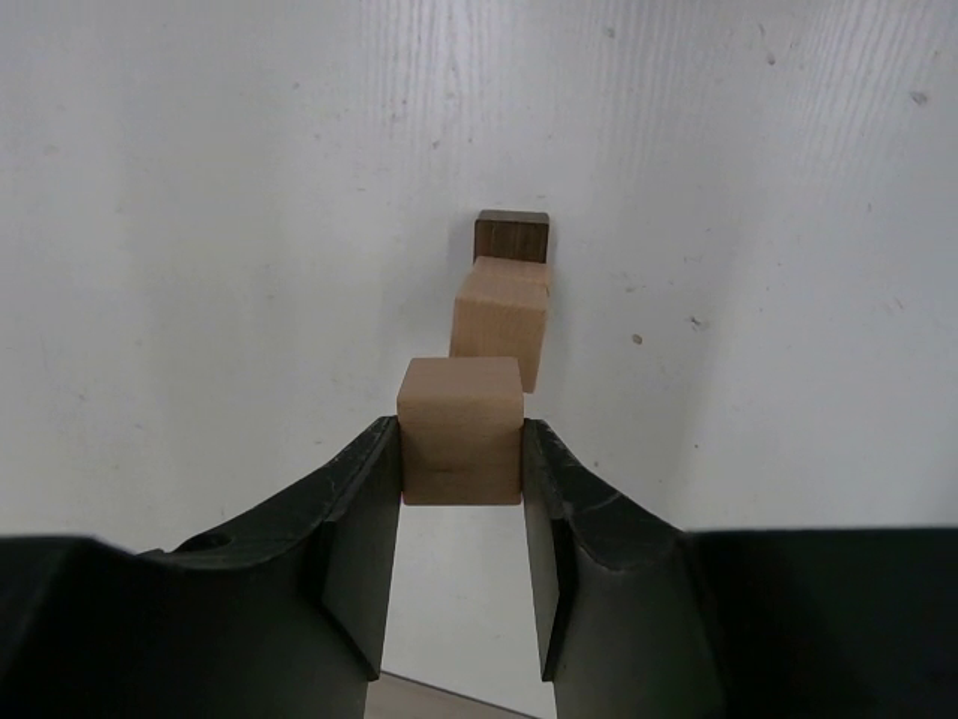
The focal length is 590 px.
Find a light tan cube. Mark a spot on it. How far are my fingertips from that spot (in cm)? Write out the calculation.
Where the fingertips would meet: pixel (460, 431), depth ≈ 14.9 cm
Light tan cube: pixel (500, 322), depth ≈ 18.4 cm
Forward = object depth − fingertip depth = 18.4 − 14.9 = 3.5 cm
Right of the fingertips ≈ 1.1 cm
Down from the fingertips ≈ -3.0 cm
Total distance = √(forward² + right² + down²) = √(3.5² + 1.1² + (-3.0)²) = 4.7 cm
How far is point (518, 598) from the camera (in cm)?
34.3
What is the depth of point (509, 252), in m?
0.23
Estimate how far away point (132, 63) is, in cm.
24.7
